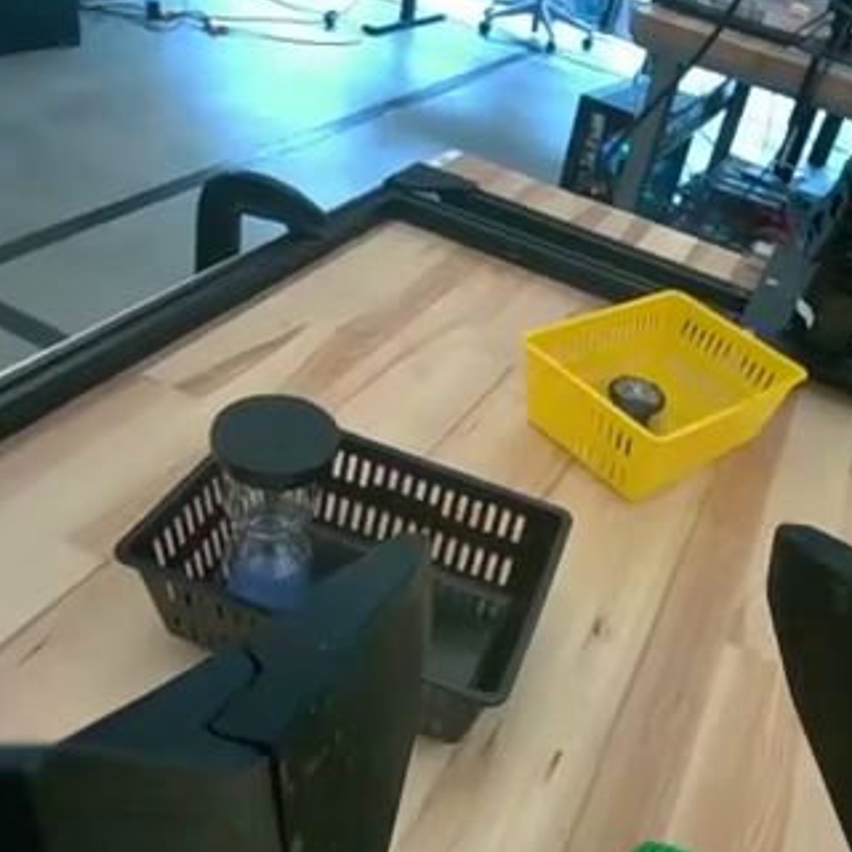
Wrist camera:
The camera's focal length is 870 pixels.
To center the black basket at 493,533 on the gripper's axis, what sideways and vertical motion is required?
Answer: Aligning the claw with the black basket at 493,533 in the tool frame takes 2.9 centimeters to the left and 13.2 centimeters down.
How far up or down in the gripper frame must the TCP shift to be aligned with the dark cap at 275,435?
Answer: The gripper's vertical error to the dark cap at 275,435, expressed in its own frame, is 5.9 centimeters down.
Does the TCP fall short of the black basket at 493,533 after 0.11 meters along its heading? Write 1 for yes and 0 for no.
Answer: 1
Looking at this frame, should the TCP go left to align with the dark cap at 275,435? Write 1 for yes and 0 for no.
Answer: 1
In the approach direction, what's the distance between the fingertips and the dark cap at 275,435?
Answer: 19.6 centimeters along the approach axis.
